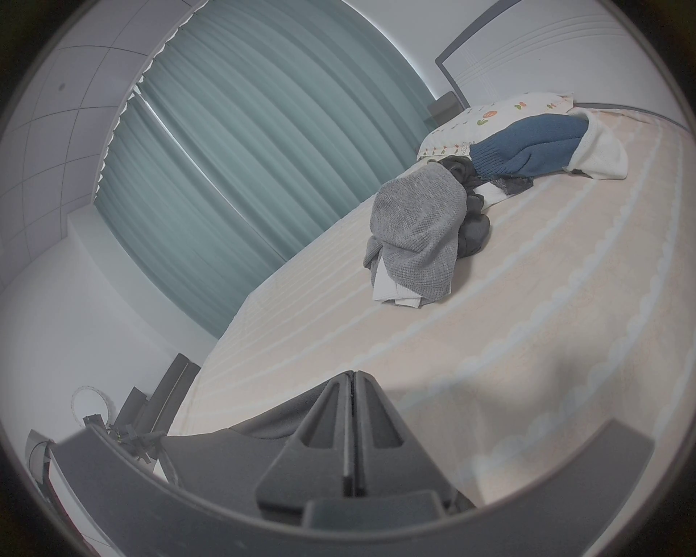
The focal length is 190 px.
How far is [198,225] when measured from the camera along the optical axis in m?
1.470

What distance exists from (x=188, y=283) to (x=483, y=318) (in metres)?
2.540

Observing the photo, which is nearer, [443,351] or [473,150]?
[443,351]

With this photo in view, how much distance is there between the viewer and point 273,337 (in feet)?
1.543

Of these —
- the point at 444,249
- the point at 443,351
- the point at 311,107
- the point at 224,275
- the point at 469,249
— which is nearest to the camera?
the point at 443,351

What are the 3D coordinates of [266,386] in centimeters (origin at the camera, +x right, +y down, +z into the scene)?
(-15.8, 21.1, 32.1)

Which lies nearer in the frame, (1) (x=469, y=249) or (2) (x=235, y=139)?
(1) (x=469, y=249)

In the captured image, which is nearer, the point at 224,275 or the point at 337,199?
the point at 337,199

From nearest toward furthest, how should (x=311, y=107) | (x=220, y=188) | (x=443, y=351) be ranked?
(x=443, y=351), (x=311, y=107), (x=220, y=188)

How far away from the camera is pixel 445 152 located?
0.673 metres

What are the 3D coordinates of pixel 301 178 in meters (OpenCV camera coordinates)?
(-0.344, -0.745, 1.282)

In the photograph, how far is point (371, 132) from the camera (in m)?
1.128

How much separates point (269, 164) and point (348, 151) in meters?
0.598

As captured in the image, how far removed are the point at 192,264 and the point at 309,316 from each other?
6.639ft

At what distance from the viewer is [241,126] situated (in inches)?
41.62

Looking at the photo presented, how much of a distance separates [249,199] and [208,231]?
56.8 cm

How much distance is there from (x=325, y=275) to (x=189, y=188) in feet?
5.755

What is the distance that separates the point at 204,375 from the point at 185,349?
1.670 m

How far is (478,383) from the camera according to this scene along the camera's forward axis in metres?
0.127

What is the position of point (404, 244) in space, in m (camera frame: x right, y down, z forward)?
(0.070, -0.042, 0.226)

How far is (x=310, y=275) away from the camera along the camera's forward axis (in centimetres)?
67.3

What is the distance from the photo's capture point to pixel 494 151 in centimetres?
23.8

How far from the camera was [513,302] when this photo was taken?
151 mm
